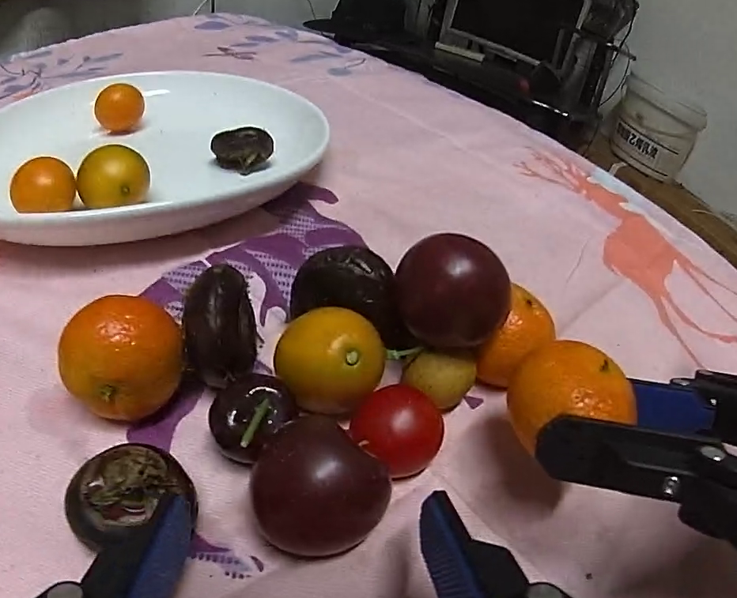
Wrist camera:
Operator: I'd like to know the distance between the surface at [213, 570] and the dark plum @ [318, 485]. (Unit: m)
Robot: 0.042 m
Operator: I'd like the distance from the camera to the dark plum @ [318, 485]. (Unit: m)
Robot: 0.115 m
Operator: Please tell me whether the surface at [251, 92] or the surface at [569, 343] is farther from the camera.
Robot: the surface at [251, 92]
